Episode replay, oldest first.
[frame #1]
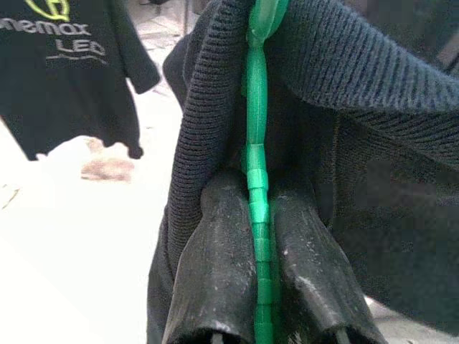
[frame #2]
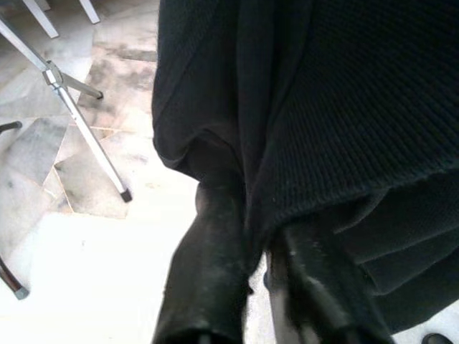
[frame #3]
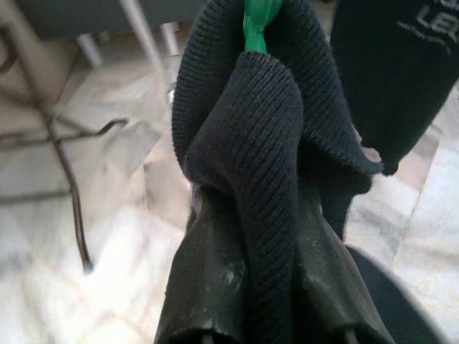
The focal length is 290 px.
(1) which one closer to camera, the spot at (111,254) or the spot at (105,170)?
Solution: The spot at (111,254).
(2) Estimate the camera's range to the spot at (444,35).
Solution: Approximately 0.598 meters.
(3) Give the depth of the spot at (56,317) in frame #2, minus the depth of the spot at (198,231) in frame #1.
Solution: 0.626 meters.
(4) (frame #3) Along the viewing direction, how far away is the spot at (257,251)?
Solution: Approximately 0.055 meters.
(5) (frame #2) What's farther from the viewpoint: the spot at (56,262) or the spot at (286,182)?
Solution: The spot at (56,262).
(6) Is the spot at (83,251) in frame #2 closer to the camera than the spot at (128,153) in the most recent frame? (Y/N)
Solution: Y.
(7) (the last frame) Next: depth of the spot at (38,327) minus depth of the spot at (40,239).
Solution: Approximately -0.125 meters.
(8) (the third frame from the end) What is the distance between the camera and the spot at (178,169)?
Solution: Approximately 0.089 meters.
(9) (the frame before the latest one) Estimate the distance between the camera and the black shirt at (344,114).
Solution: Approximately 0.060 meters.
